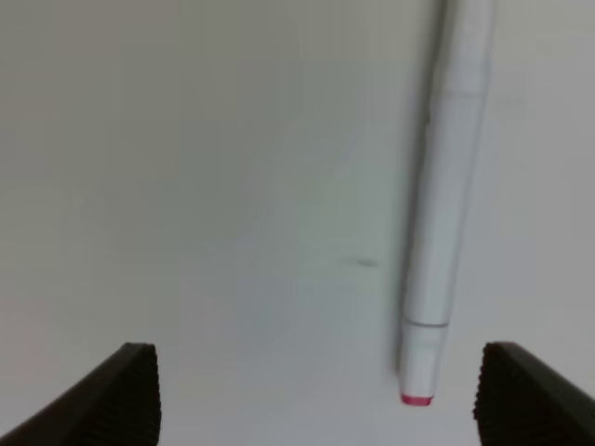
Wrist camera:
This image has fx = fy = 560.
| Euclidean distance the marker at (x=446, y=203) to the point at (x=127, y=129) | 4.2 inches |
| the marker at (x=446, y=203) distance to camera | 7.2 inches |
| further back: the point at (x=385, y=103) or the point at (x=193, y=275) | the point at (x=193, y=275) |
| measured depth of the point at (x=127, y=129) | 7.2 inches |
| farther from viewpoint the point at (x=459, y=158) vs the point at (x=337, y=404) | the point at (x=337, y=404) |
